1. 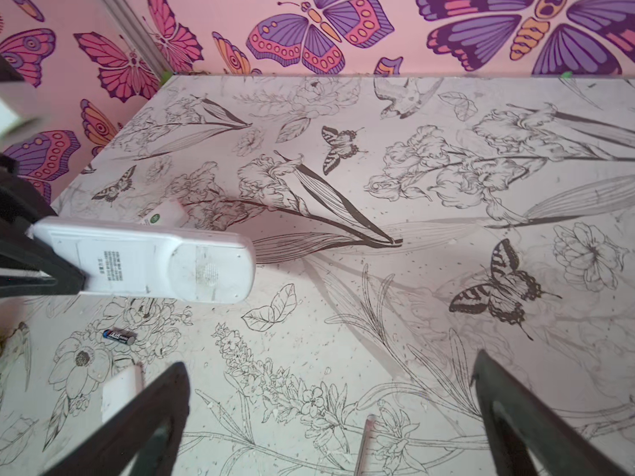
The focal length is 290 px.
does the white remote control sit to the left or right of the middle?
Left.

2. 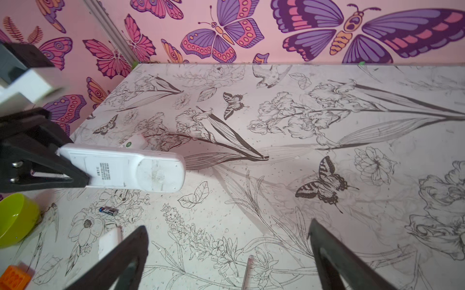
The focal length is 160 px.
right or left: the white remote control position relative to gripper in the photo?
Left.

